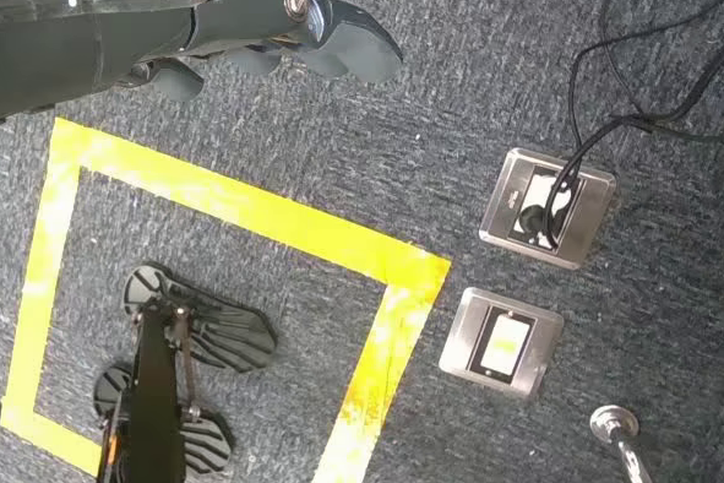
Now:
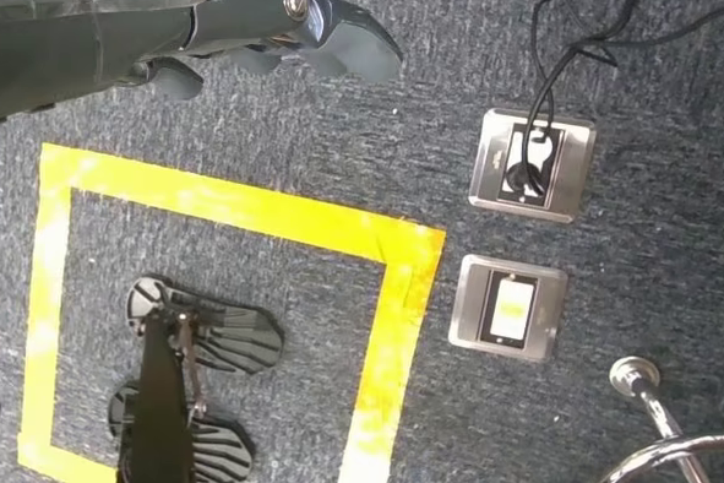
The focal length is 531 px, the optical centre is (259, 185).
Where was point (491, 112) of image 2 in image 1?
[514, 151]
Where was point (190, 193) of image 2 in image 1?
[201, 188]
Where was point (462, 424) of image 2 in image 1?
[440, 446]
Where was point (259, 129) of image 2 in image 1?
[278, 135]
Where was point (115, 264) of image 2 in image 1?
[117, 247]
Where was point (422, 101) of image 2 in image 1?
[446, 130]
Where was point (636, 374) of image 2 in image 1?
[616, 423]
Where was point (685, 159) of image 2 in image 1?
[698, 225]
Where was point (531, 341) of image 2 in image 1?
[519, 377]
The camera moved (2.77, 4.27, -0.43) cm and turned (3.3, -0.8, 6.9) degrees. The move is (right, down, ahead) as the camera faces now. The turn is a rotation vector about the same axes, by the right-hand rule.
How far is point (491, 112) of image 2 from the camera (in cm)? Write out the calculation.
Match in image 1: (514, 151)
Lens distortion: small
Corrected for the turn = (514, 151) rotated by (-3.3, 0.8, -6.9) degrees = (518, 151)
Shift in y = 151 - 112 = 39 px
Pixels from centre = 151 - 185 = -34 px
Depth = (focal length * move down - pixels from centre * move ahead) / shift = (531 * 4.27 - (-34) * (-0.43)) / 39 = (2267.37 - 14.62) / 39 = 2252.75 / 39 = 57.8 cm
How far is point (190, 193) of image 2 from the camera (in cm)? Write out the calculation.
Match in image 1: (201, 188)
Lens distortion: small
Corrected for the turn = (201, 188) rotated by (-3.3, 0.8, -6.9) degrees = (211, 225)
Shift in y = 225 - 193 = 32 px
Pixels from centre = 225 - 185 = 40 px
Depth = (focal length * move down - pixels from centre * move ahead) / shift = (531 * 4.27 - 40 * (-0.43)) / 32 = (2267.37 - (-17.2)) / 32 = 2284.57 / 32 = 71.4 cm
